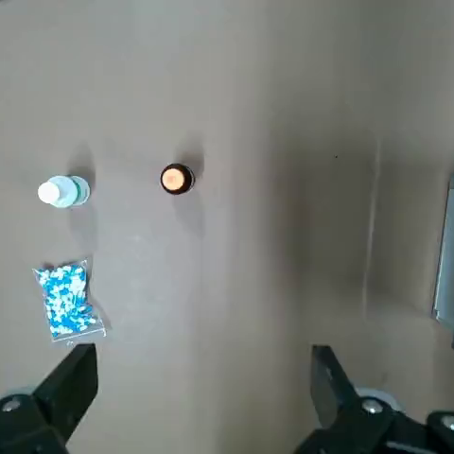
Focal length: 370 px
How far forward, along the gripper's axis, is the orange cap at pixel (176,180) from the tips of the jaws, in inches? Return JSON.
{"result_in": 13.8}
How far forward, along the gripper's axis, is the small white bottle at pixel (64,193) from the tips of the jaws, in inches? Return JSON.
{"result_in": 14.3}
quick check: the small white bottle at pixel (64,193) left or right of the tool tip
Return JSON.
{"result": "left"}
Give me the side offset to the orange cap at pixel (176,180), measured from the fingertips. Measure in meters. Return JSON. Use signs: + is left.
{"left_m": 0.064}
